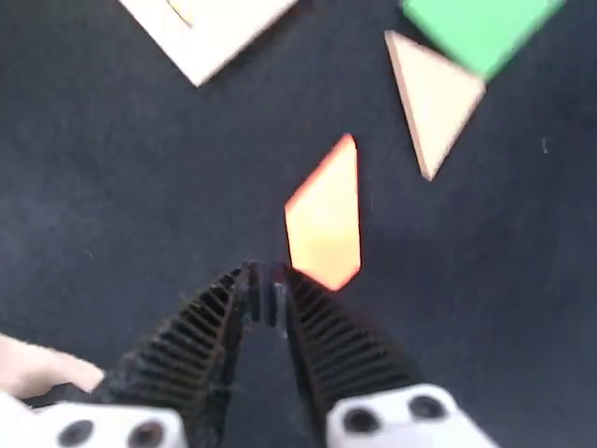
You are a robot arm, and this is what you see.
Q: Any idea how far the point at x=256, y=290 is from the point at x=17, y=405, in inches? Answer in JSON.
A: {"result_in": 5.2}
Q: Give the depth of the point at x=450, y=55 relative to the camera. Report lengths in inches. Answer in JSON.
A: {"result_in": 5.4}
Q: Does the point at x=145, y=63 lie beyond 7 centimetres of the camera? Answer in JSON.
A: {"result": true}
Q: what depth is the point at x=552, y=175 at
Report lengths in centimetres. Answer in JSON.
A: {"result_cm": 15.9}
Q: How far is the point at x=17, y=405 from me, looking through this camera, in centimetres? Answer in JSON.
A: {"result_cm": 17.9}
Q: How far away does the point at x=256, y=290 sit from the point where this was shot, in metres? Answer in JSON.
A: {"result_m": 0.124}
